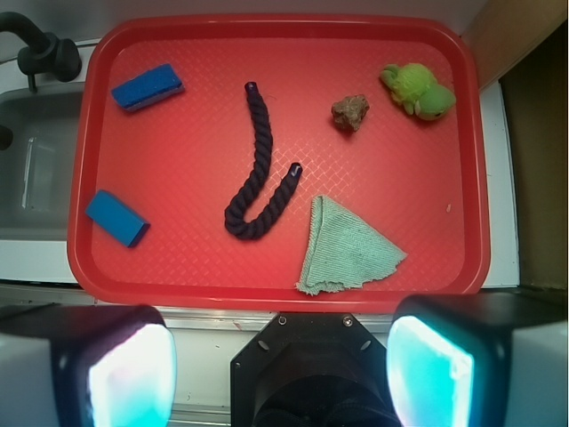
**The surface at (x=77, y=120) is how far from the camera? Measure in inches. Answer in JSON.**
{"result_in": 13.3}

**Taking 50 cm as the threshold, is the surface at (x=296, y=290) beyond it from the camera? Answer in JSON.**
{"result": false}

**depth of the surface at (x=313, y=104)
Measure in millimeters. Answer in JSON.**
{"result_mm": 328}

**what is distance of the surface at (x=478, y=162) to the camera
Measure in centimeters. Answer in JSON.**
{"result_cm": 30.5}

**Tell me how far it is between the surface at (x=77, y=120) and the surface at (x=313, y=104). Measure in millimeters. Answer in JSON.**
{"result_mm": 280}

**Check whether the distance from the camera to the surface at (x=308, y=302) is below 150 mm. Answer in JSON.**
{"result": false}

